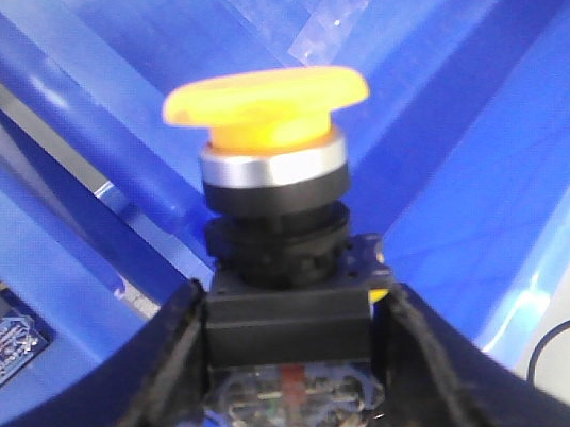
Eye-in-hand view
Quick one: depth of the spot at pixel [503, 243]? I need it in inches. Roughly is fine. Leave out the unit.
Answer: 8
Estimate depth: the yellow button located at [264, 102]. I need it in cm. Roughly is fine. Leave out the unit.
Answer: 9
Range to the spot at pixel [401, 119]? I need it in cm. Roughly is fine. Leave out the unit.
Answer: 38
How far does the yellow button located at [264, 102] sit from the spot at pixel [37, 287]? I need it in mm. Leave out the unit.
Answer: 83
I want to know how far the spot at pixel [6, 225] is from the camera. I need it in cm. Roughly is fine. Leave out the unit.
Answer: 14
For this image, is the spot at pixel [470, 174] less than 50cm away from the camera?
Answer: Yes
